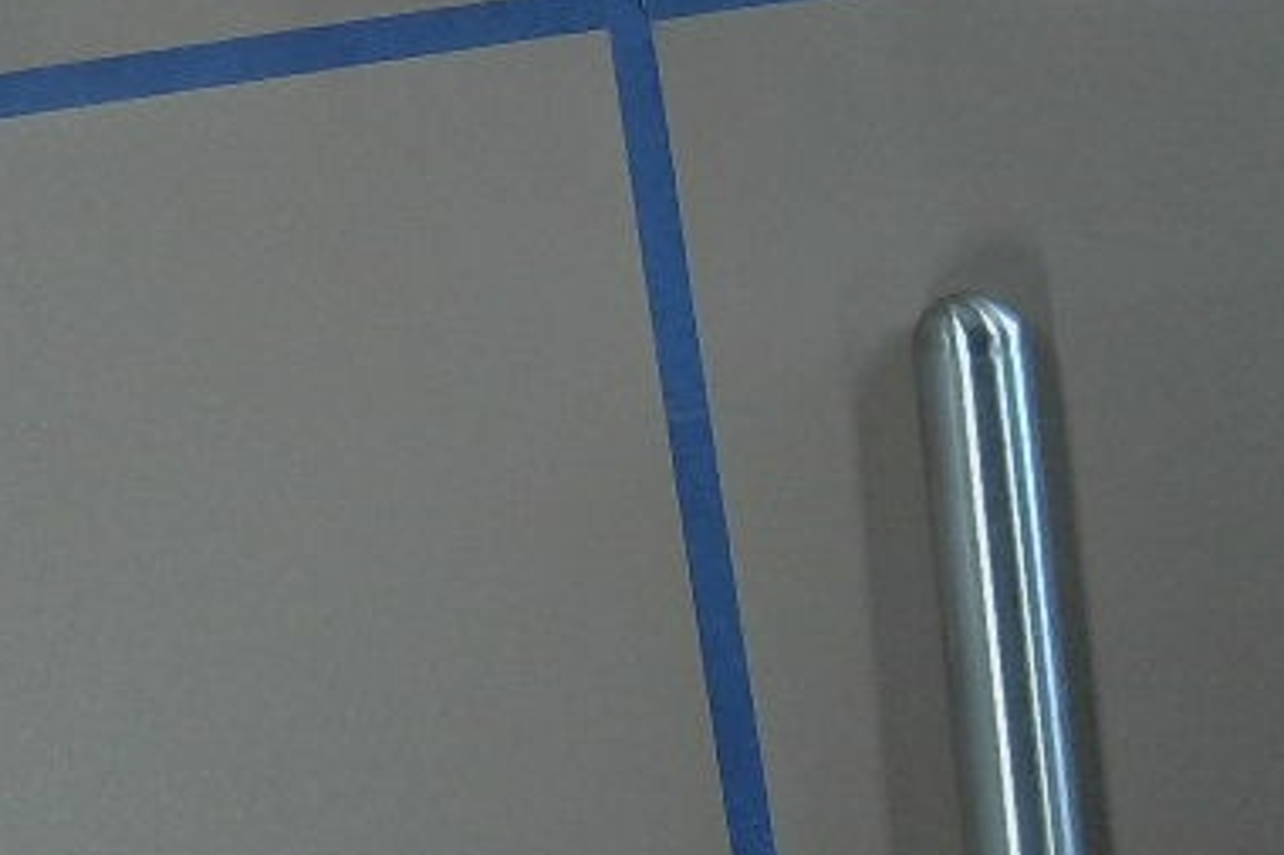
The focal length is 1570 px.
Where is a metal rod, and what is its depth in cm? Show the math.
Location: (968, 356)
Endpoints: (956, 688), (1067, 677)
Span in the image = √((1067 − 956)² + (688 − 677)²) = 112 px
Physical span ≈ 2.3 cm
Distance = focal length × physical span ÷ span in the image = 1570 × 2.3 ÷ 112 = 32.2 cm
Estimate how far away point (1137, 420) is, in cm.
35.2
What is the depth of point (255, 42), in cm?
34.5
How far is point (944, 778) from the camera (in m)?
0.35
